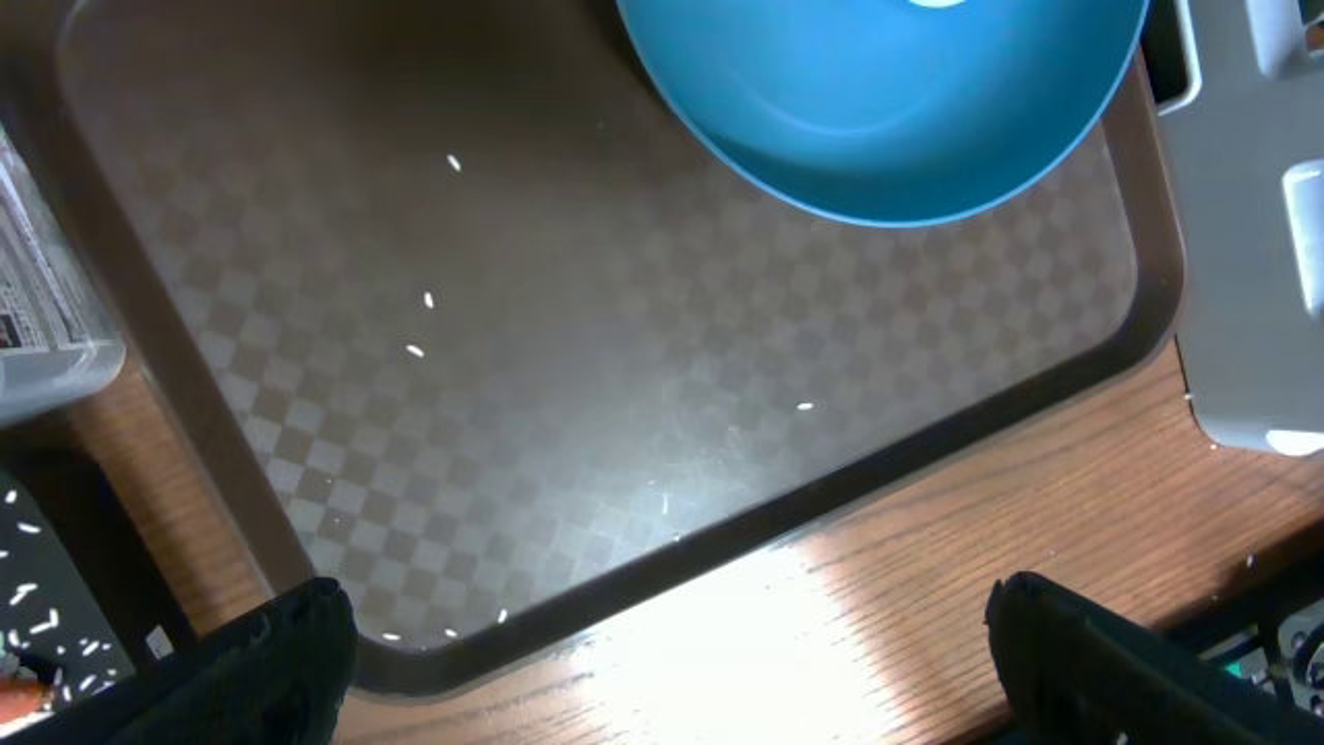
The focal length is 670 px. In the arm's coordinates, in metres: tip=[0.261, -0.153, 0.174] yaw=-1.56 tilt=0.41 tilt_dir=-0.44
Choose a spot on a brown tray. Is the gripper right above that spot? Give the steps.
Brown tray: pixel (540, 369)
Spot straight below the gripper: (581, 416)
Error right in the image ≈ -0.016 m
Error up in the image ≈ 0.019 m
Image right, in the arm's axes = (cos(yaw), sin(yaw)) = (cos(-1.56), sin(-1.56)) = (0.011, -1.000)
Image up, in the arm's axes = (-sin(yaw), cos(yaw)) = (1.000, 0.011)
Move = error right · image right + error up · image up = -0.016 · (0.011, -1.000) + 0.019 · (1.000, 0.011) = (0.019, 0.016) m
New position = tip + move = (0.261, -0.153) + (0.019, 0.016) = (0.280, -0.137) m
Length of the move = √(0.019² + 0.016²) = 0.025 m
Lined up (within 0.02 m)? 0.025 ≥ 0.02, so no
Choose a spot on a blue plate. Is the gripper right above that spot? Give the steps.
Blue plate: pixel (894, 110)
Spot straight below the gripper: (581, 416)
Error right in the image ≈ 0.130 m
Error up in the image ≈ 0.128 m
Image right, in the arm's axes = (cos(yaw), sin(yaw)) = (cos(-1.56), sin(-1.56)) = (0.011, -1.000)
Image up, in the arm's axes = (-sin(yaw), cos(yaw)) = (1.000, 0.011)
Move = error right · image right + error up · image up = 0.130 · (0.011, -1.000) + 0.128 · (1.000, 0.011) = (0.129, -0.129) m
New position = tip + move = (0.261, -0.153) + (0.129, -0.129) = (0.390, -0.282) m
Length of the move = √(0.129² + (-0.129)²) = 0.182 m
Lined up (within 0.02 m)? 0.182 ≥ 0.02, so no
